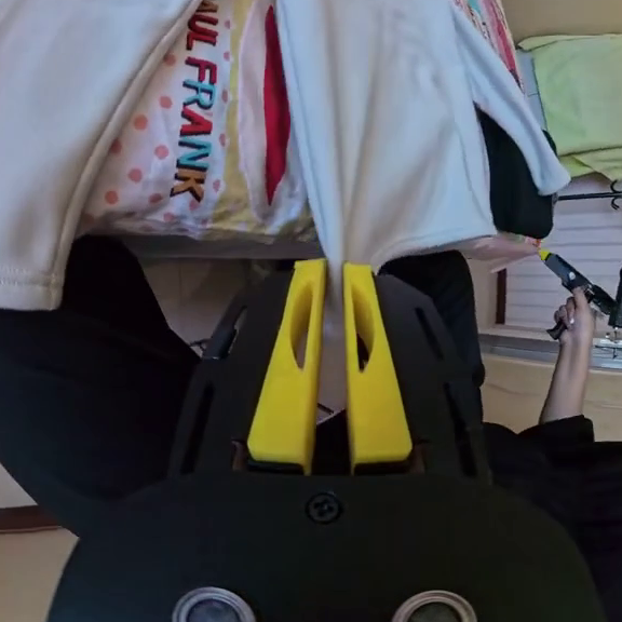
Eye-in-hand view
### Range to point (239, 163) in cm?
It's 22.3 centimeters away.

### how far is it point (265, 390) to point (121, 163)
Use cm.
Estimated: 18.7 centimeters.

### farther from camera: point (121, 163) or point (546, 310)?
Point (546, 310) is farther.

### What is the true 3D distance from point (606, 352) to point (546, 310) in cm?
Just about 99.8 centimeters.

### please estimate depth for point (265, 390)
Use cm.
About 7.8 centimeters.

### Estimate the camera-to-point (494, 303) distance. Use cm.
265.8 centimeters or so.

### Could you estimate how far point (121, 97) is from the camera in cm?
Point (121, 97) sits about 15.0 centimeters away.

